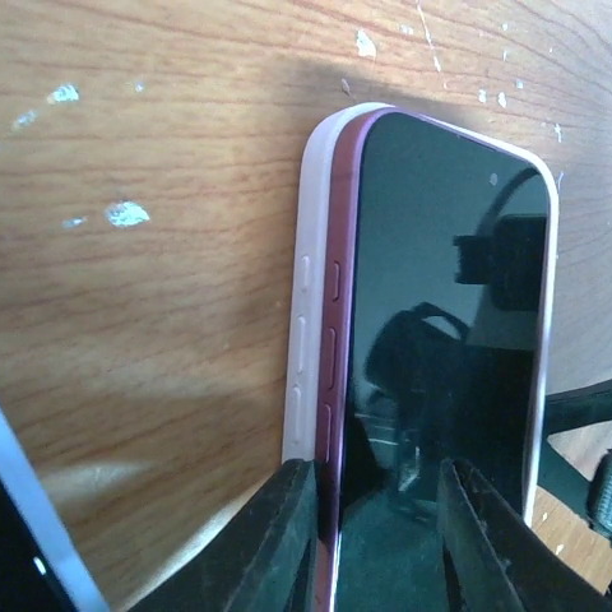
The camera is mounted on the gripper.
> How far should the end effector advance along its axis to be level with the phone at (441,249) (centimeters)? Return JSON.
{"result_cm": 3.2}
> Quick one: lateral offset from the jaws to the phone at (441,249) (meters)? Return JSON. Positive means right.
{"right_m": 0.014}
